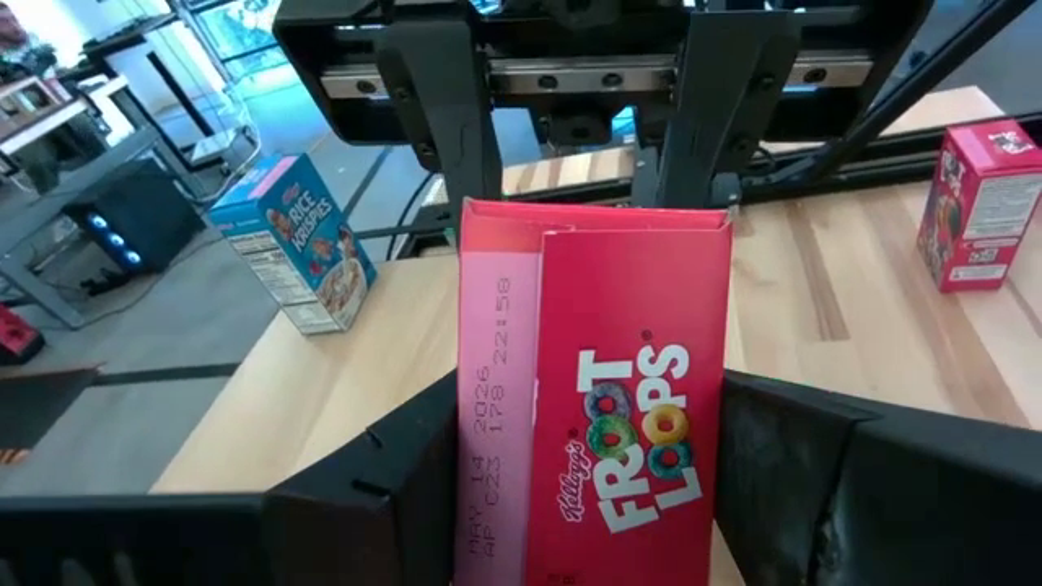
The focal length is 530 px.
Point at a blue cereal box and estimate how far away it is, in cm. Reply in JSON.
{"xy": [280, 220], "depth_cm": 38.4}
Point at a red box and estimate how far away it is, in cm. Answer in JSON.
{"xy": [982, 202], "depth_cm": 40.6}
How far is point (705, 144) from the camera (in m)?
0.16
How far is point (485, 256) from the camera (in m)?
0.08
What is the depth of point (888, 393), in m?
0.42
